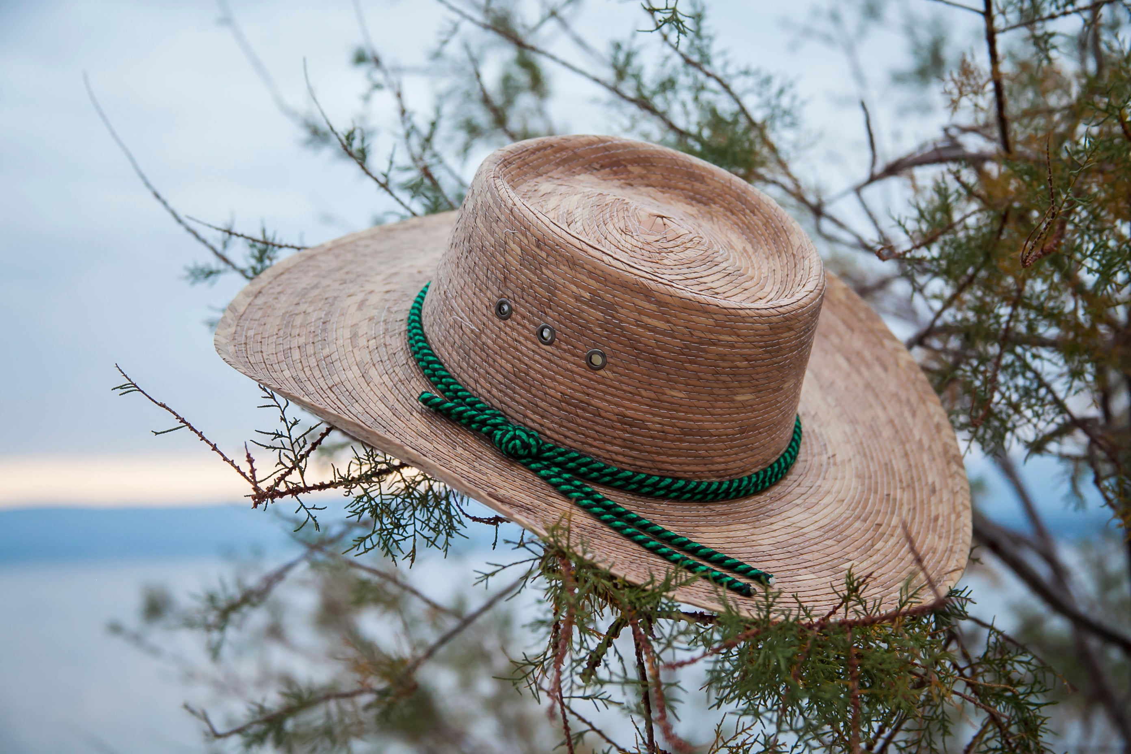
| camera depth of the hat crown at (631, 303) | 466 mm |
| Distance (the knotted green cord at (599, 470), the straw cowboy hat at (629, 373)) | 46 mm |
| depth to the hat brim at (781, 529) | 535 mm |
